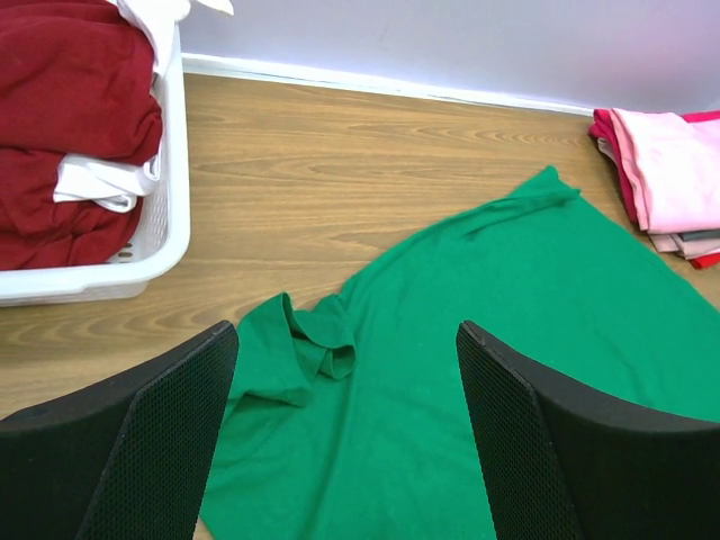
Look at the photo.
Query: Judging by the picture, is the gripper right of the basket at pixel 151,259 or left of it?
1: right
2: left
Result: 1
Query: Given a maximum fingertip travel of 0.099 metres, is the cloth at pixel 345,441 within reach of the gripper?
1: No
2: Yes
Result: 1
Query: Regarding the picture, is the basket at pixel 151,259 down or up from the cloth at pixel 345,441?
1: down
2: up
Result: 2
